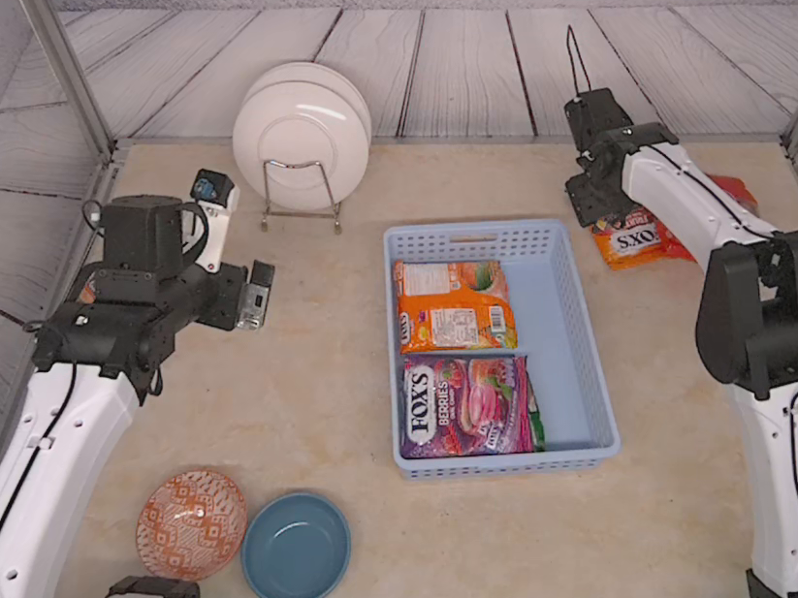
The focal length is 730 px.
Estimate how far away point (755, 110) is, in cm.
123.8
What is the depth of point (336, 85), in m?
1.057
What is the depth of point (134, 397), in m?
0.530
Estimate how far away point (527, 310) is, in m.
1.015
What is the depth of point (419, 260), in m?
1.049
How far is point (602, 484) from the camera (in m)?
0.867
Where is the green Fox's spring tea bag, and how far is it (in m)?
(535, 421), 0.882 m
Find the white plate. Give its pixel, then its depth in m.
(301, 132), 1.032 m
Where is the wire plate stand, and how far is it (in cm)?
(335, 216), 110.4 cm
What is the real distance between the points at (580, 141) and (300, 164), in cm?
38.7
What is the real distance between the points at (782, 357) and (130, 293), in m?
0.546
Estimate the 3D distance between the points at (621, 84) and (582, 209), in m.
0.307
